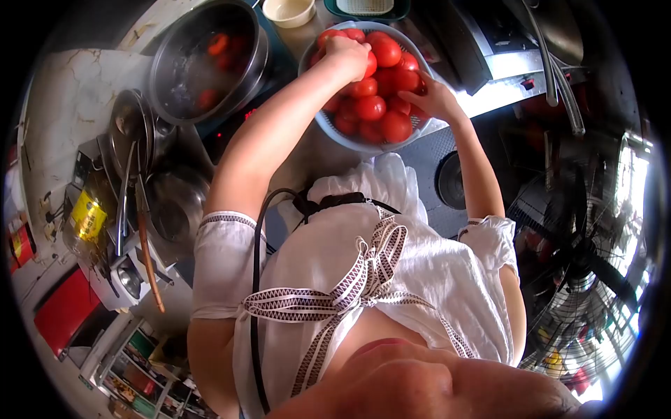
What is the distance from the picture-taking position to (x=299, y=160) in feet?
1.873

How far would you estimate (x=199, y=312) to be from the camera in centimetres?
15.1

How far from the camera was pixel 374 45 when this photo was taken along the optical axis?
1.058ft

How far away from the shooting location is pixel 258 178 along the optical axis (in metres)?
0.232

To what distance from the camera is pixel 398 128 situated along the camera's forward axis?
1.269 ft

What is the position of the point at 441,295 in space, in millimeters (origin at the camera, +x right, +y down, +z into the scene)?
(106, 82, 181)

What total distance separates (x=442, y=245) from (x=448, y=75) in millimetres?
555

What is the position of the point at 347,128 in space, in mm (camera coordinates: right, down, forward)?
(32, -194, 472)

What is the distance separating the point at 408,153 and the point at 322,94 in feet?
3.722

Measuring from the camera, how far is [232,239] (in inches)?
7.35

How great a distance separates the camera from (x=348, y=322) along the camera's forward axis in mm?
157

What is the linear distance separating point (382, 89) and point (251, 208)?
0.354 metres

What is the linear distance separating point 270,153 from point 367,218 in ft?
0.453

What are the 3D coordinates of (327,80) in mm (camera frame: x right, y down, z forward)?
(-9, -163, 232)

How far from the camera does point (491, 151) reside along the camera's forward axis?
120.2cm

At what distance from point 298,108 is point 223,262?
184 millimetres

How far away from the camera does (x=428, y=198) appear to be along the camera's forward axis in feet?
4.339
